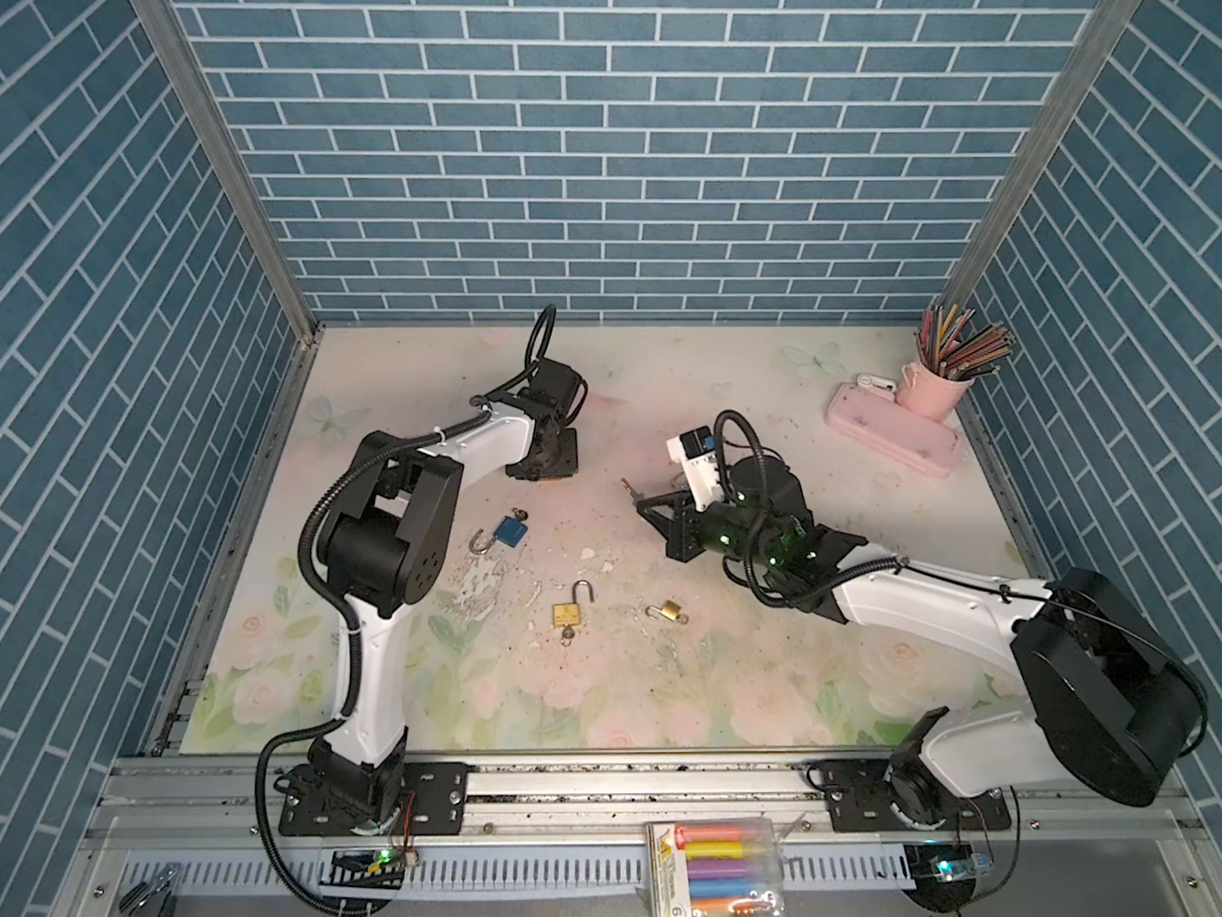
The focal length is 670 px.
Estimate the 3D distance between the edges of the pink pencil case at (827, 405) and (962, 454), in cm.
21.2
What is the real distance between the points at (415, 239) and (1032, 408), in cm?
102.1
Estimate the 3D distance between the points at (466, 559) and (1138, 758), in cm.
73.9
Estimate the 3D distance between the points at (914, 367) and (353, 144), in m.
0.925
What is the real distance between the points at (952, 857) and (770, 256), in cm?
85.9
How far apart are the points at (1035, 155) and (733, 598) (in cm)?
79.3
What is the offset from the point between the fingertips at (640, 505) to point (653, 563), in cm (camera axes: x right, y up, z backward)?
2.5, -9.9, -9.6
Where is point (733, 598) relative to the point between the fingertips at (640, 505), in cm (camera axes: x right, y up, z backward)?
13.1, -13.7, -6.4
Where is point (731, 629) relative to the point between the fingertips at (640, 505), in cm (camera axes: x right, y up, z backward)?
12.3, -17.0, -3.6
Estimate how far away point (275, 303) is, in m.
1.178
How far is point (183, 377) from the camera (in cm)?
89.9
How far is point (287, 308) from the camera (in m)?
1.217
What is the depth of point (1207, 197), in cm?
73.0
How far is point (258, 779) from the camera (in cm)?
70.3
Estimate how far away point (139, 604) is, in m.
0.816
